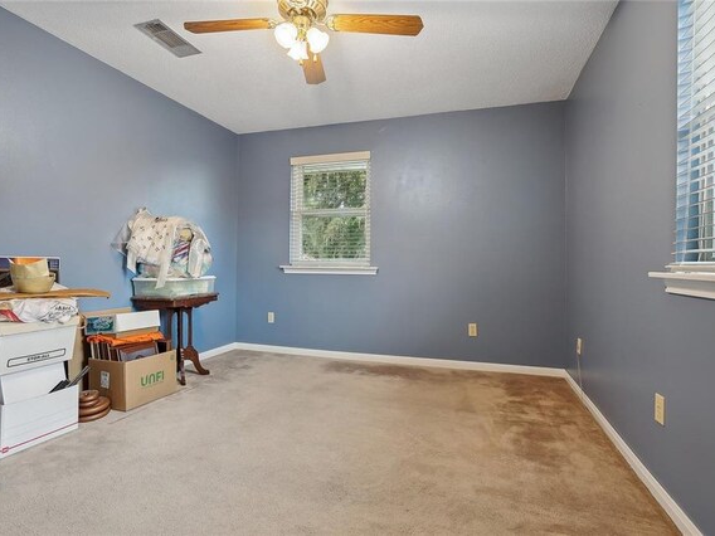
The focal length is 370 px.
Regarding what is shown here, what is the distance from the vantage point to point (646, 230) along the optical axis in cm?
170

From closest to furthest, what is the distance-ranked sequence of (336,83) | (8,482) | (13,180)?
(8,482) → (13,180) → (336,83)

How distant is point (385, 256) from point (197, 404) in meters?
2.11

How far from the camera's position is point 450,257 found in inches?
138

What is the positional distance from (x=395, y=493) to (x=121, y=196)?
9.09ft

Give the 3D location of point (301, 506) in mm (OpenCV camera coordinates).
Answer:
(-223, 942, 1442)

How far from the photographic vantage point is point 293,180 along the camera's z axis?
400cm

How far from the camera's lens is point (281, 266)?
157 inches

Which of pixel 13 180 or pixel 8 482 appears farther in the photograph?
pixel 13 180

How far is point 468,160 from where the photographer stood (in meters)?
3.46

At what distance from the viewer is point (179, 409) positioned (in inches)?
93.7

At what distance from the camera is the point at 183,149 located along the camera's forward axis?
336 centimetres

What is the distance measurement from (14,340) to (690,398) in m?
2.89

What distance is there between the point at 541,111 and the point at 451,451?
2942mm

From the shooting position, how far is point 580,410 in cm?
246

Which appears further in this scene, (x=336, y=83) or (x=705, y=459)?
(x=336, y=83)

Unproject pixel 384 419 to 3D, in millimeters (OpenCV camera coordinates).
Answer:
(166, 944, 2286)

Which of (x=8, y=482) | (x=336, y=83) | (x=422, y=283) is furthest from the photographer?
(x=422, y=283)

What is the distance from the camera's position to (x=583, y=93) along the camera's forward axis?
269cm

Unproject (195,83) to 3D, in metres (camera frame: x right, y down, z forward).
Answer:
(-1.31, -1.49, 2.93)

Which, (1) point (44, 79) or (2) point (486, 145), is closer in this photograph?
(1) point (44, 79)

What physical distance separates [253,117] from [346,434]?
308 cm

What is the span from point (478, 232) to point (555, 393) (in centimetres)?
147
